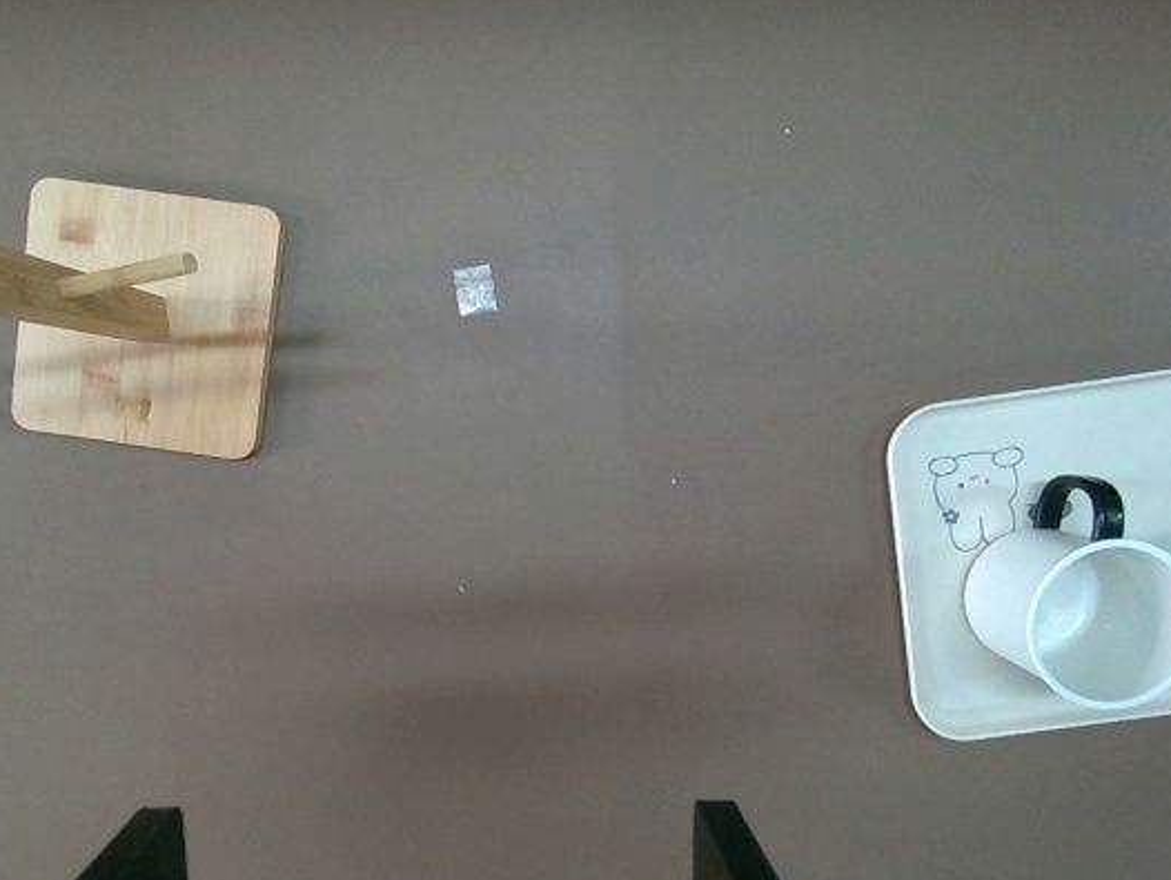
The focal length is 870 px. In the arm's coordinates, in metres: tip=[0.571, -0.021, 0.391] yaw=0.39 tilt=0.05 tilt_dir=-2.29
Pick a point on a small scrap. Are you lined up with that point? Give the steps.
Small scrap: pixel (475, 288)
Spot straight below the gripper: (511, 525)
Offset right in the image ≈ -0.021 m
Offset up in the image ≈ 0.151 m
Image right, in the arm's axes = (cos(yaw), sin(yaw)) = (cos(0.39), sin(0.39)) = (0.925, 0.380)
Image up, in the arm's axes = (-sin(yaw), cos(yaw)) = (-0.380, 0.925)
Move = offset right * image right + offset up * image up = -0.021 * (0.925, 0.380) + 0.151 * (-0.380, 0.925) = (-0.077, 0.132) m
New position = tip + move = (0.571, -0.021) + (-0.077, 0.132) = (0.494, 0.111) m
Distance to move = sqrt((-0.077)^2 + 0.132^2) = 0.153 m
Lined up (within 0.02 m)? 0.153 >= 0.02, so no
